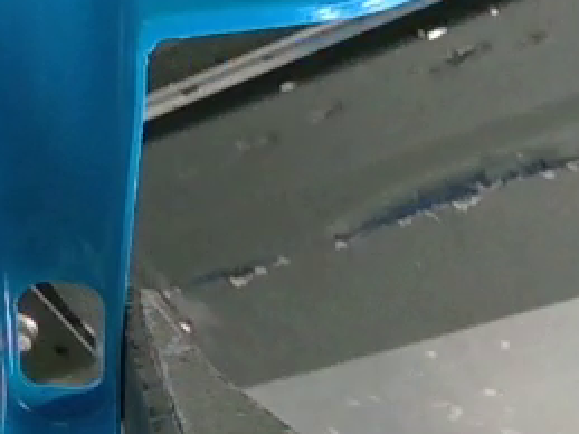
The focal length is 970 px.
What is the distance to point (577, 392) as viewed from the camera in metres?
0.393

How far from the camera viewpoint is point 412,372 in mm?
371

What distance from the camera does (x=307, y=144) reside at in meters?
0.282

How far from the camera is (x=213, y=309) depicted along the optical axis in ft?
1.081

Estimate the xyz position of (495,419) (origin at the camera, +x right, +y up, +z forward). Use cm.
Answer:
(7.8, -7.9, 40.3)

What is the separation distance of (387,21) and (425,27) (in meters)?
0.011

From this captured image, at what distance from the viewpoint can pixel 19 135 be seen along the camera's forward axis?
106mm

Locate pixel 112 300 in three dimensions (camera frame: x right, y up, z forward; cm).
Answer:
(-2.1, -1.0, 11.7)

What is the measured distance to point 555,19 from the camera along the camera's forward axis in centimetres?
26.2

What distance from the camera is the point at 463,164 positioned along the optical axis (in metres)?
0.296

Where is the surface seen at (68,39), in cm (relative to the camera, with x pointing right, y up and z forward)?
(-2.4, 1.9, 10.3)

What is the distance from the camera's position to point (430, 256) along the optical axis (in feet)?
1.053

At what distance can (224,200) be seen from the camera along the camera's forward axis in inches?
11.54
